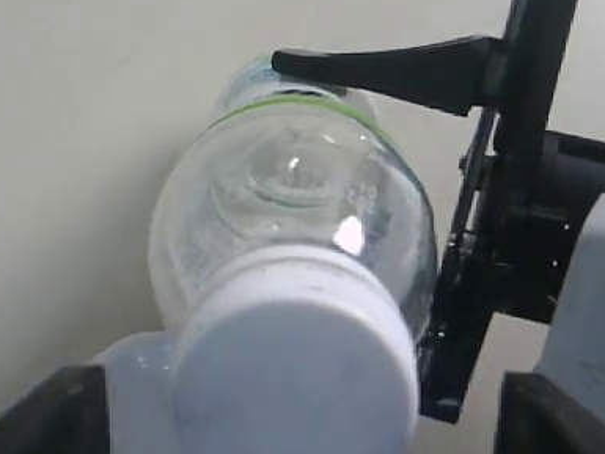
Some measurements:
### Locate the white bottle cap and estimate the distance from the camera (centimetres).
<299, 398>, 11.5 cm

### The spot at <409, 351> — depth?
approximately 11.8 cm

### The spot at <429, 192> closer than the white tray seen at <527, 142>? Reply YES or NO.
I can't see the white tray here.

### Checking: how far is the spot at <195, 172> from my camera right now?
approximately 16.7 cm

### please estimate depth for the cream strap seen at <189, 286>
I don't see a cream strap.

